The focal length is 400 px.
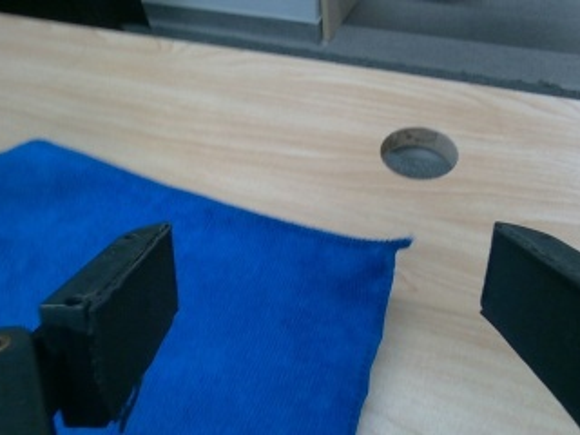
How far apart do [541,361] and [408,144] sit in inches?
8.16

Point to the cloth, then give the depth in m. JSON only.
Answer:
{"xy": [187, 272], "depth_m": 0.221}

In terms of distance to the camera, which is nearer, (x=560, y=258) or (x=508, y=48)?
(x=560, y=258)

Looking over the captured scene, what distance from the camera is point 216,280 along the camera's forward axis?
0.708 feet

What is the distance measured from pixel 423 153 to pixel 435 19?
1.47 meters

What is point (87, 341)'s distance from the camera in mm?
63

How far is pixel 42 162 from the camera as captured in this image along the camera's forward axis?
273 mm

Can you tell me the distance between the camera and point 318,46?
1.44 metres

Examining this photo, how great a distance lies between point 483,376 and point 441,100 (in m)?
0.20

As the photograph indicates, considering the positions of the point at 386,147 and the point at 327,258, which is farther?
the point at 386,147

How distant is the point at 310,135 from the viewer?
282mm

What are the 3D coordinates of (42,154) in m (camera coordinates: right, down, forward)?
(-0.172, -0.044, 0.275)

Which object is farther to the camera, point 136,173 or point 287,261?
point 136,173

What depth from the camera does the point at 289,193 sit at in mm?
251

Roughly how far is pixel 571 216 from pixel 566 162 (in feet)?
0.14

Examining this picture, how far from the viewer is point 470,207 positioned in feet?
0.75

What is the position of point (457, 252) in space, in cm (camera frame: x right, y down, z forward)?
(9.1, 1.9, 21.1)

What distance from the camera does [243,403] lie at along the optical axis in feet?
0.58
